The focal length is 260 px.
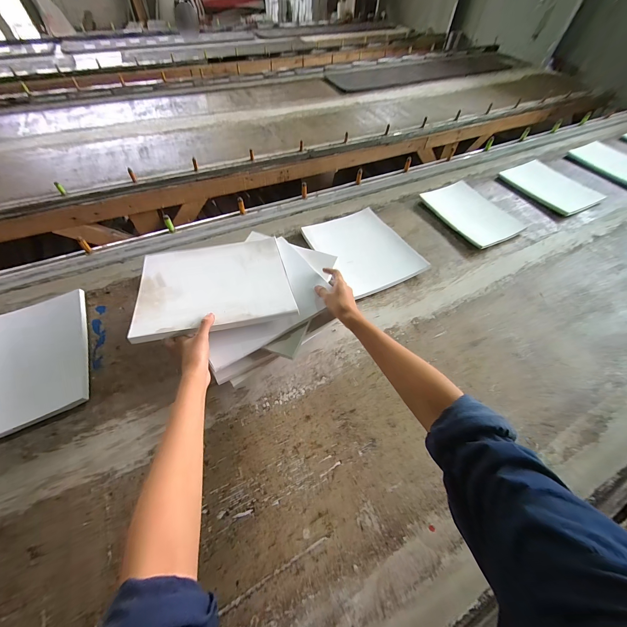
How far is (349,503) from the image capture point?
0.401m

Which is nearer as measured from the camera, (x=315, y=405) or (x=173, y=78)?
(x=315, y=405)

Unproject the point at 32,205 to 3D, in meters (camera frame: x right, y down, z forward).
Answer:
(-0.898, -0.344, 0.844)

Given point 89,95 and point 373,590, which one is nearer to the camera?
point 373,590

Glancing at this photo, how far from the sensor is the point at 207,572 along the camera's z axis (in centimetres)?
34.9

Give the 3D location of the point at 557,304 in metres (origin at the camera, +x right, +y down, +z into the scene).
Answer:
(0.565, -0.021, 0.612)

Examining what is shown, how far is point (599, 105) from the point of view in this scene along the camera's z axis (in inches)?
68.26

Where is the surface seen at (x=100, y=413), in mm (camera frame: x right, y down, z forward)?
(-368, 173, 457)

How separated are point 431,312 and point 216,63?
2179mm

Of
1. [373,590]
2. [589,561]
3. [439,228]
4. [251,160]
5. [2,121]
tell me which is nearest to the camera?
[589,561]

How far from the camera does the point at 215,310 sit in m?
0.467

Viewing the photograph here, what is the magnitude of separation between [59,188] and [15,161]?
0.417 metres

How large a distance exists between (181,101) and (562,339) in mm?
1875

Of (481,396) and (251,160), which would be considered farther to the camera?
(251,160)

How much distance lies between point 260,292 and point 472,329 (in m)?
0.468

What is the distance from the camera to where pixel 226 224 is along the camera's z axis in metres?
0.722

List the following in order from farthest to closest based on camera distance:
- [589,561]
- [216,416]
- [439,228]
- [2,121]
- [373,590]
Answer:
[2,121] → [439,228] → [216,416] → [373,590] → [589,561]

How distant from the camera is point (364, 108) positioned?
1.405m

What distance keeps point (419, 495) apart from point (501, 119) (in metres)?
1.877

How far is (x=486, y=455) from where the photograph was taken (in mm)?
247

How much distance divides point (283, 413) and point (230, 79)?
1931 millimetres

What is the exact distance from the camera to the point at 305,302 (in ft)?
1.702

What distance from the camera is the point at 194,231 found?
2.310ft
